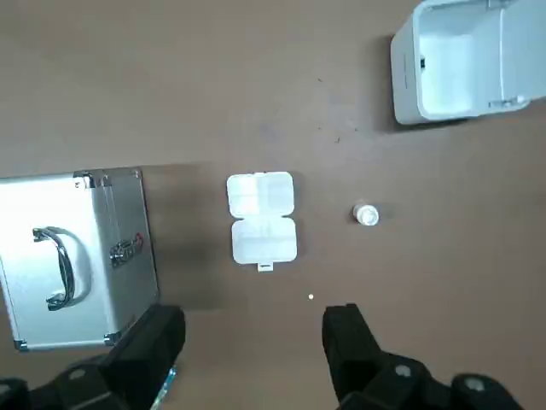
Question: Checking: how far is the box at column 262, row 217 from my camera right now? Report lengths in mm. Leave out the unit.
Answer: 568

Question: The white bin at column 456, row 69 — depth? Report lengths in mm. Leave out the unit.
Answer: 525

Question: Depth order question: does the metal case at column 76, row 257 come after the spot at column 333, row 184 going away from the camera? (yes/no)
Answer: no

